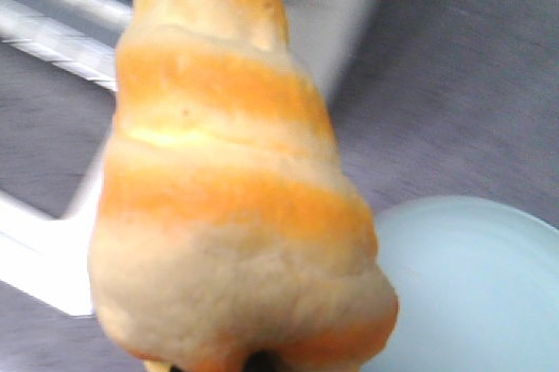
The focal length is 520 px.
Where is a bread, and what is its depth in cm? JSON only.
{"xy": [234, 248], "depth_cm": 10.4}
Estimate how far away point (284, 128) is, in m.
0.113
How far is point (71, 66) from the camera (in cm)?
31.0
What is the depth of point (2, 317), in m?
0.305
